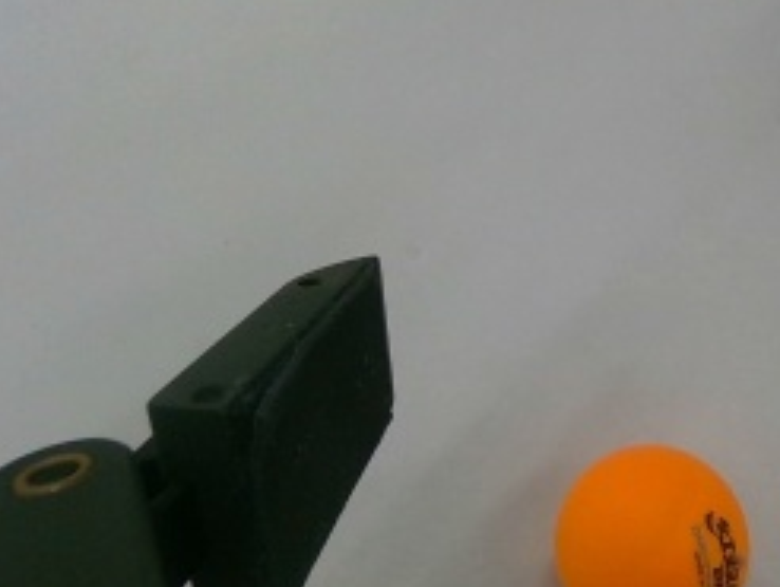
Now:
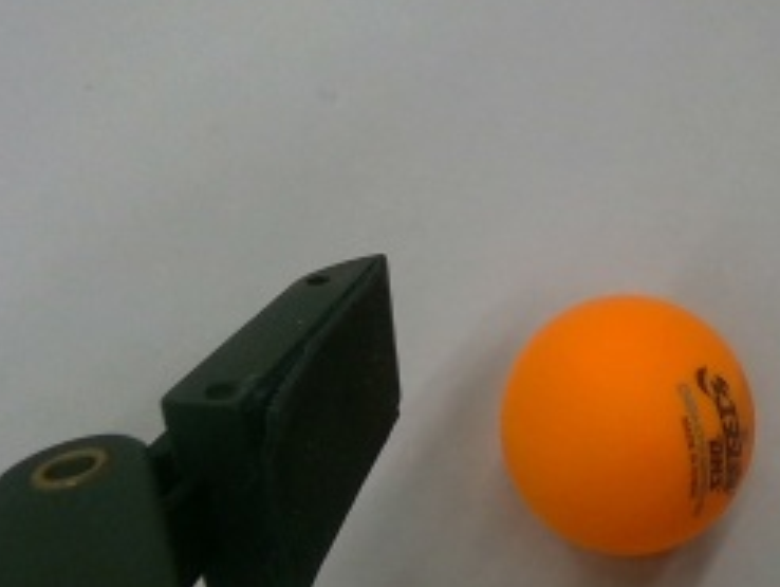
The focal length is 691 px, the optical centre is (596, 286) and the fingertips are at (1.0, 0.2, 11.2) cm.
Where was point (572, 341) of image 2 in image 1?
[611, 483]
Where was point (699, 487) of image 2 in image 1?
out of view
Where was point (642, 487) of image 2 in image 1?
out of view
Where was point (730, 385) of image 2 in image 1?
[731, 524]
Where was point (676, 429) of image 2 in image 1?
[689, 558]
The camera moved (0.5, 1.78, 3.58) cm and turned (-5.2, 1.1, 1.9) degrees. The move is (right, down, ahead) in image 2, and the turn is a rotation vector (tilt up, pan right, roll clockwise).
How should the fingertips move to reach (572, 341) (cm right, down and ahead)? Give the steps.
In image 1: (611, 483)
Lens distortion: small
Without the rotation = (611, 483) rotated by (5.2, -1.1, -1.9) degrees = (603, 416)
Parallax in y = 416 − 341 = 75 px
Pixels from centre = 416 − 286 = 130 px
Depth = (focal length × move down − pixels from centre × move ahead) / parallax = (691 × 1.78 − 130 × 3.58) / 75 = (1229.98 − 465.4) / 75 = 764.58 / 75 = 10.2 cm
Right of the camera = (x − centre x) × depth / focal length = (572 − 596) × 10.2 / 691 = -0.4 cm
Down from the camera = (y − centre y) × depth / focal length = (341 − 286) × 10.2 / 691 = 0.8 cm
Offset = (right, down, depth) − fingertips = (-0.4, 0.8, 10.2) − (1.0, 0.2, 11.2) = (-1.4, 0.6, -1.0) cm
Would the fingertips close on that exact spot? yes
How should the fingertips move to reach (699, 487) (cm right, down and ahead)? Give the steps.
In image 1: out of view, so can't triangulate
Estimated depth ≈ 9.4 cm
Right of the camera = (x − centre x) × depth / focal length = (699 − 596) × 9.4 / 691 = 1.4 cm
Down from the camera = (y − centre y) × depth / focal length = (487 − 286) × 9.4 / 691 = 2.7 cm
Offset = (right, down, depth) − fingertips = (1.4, 2.7, 9.4) − (1.0, 0.2, 11.2) = (0.4, 2.5, -1.8) cm
Would the fingertips close on that exact spot? no
